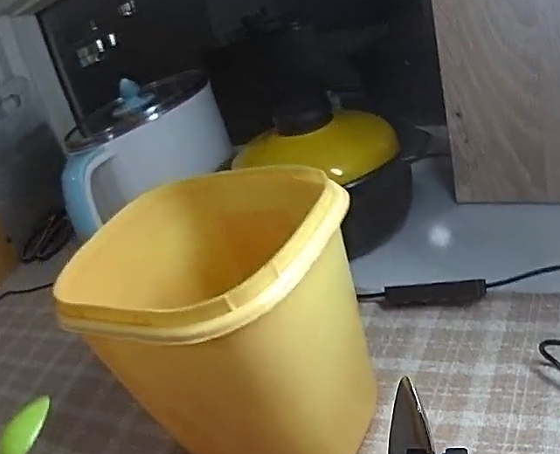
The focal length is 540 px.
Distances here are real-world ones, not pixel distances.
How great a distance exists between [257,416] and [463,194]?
1.016 feet

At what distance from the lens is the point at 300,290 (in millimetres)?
212

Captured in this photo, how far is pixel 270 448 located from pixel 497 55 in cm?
33.5

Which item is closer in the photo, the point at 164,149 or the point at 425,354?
the point at 425,354

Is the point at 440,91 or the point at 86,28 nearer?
the point at 440,91

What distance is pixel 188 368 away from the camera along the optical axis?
221 mm

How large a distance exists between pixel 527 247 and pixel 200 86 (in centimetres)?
35.0

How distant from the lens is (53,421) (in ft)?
1.314

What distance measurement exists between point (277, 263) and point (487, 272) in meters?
0.229

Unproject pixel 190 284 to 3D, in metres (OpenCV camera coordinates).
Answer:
(-0.055, 0.033, 0.324)

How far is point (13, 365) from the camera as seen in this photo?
0.499 metres

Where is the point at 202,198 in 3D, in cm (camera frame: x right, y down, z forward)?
(-4.5, -1.7, 31.1)

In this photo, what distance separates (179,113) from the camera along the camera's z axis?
513 mm

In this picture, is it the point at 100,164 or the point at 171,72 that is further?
the point at 171,72

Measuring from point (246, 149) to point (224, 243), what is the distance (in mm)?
173

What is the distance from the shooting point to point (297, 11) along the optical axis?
575 mm

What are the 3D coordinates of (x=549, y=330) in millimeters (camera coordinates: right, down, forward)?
(168, 63, 303)

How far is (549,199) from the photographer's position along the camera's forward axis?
1.386 ft

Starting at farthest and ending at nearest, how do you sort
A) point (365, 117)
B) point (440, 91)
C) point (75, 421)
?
1. point (440, 91)
2. point (365, 117)
3. point (75, 421)

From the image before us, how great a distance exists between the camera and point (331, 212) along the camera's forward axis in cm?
23.1

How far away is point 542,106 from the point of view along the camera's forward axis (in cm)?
39.1

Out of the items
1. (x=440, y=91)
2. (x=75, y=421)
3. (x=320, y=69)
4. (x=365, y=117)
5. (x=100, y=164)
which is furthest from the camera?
(x=320, y=69)

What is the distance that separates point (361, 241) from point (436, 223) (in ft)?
0.243
